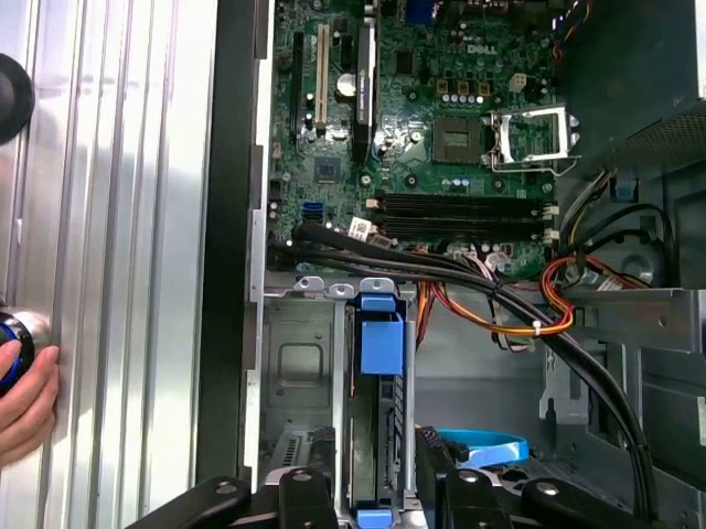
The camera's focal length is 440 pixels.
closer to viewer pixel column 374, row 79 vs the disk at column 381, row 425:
the disk at column 381, row 425
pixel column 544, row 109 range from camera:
362 mm
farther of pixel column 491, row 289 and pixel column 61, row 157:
pixel column 61, row 157
